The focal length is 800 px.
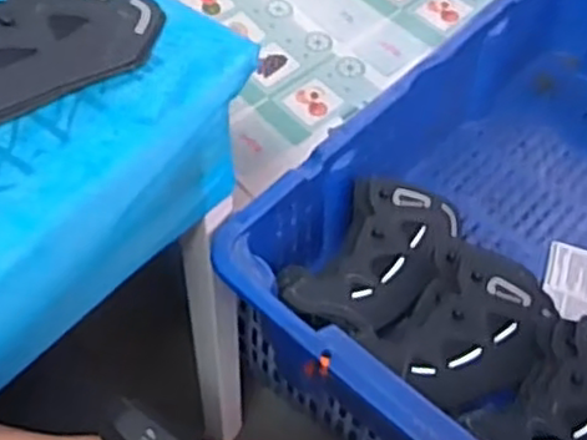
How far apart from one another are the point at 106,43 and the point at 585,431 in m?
0.543

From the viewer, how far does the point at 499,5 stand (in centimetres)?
96.6

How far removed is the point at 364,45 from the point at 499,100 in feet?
0.666

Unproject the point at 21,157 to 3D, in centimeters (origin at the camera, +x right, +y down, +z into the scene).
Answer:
(-18.2, -4.2, 52.0)

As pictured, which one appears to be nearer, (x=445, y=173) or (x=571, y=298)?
(x=571, y=298)

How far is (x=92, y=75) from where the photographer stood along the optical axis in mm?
558

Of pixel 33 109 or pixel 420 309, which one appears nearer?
pixel 33 109

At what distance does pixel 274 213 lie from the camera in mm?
789

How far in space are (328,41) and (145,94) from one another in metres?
0.632

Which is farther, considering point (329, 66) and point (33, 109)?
point (329, 66)

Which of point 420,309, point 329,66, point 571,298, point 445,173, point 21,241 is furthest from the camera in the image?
point 329,66

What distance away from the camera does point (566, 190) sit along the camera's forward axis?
99.8cm

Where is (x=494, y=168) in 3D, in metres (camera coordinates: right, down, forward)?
(0.243, -0.063, 1.010)

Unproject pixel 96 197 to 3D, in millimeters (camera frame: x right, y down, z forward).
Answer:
(-128, -15, 509)

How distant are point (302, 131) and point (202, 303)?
0.302 m

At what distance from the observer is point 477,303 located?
0.798 metres

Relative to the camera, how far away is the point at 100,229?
20.31 inches

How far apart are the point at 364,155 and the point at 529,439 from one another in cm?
32.1

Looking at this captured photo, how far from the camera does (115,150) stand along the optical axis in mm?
518

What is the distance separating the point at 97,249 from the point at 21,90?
0.125 metres

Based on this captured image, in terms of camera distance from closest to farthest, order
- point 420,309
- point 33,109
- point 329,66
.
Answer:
point 33,109, point 420,309, point 329,66

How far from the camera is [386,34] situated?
1164 millimetres

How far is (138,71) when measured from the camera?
1.865 feet
